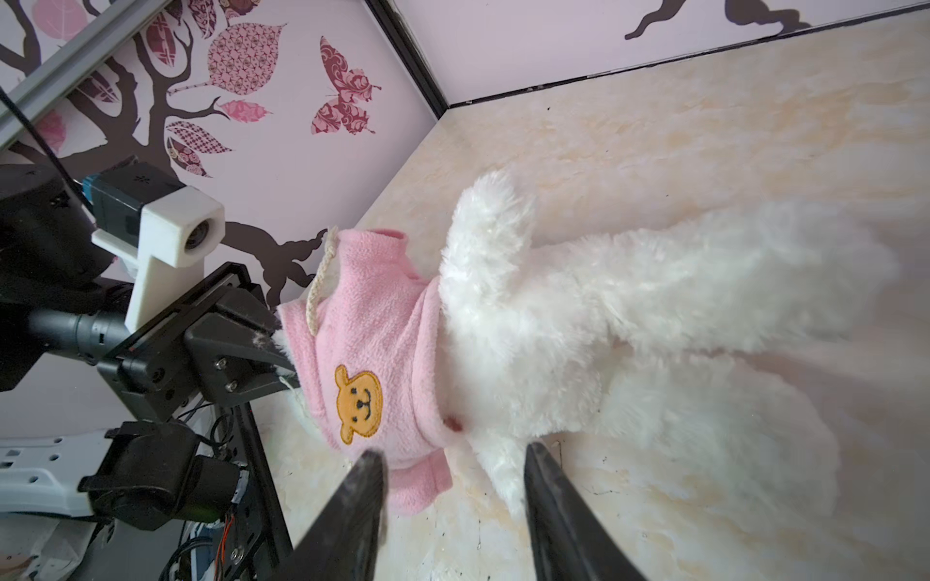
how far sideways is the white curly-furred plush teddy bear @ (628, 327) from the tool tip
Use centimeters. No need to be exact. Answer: right: 7 cm
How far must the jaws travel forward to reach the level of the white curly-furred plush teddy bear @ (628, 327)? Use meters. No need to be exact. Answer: 0.05 m
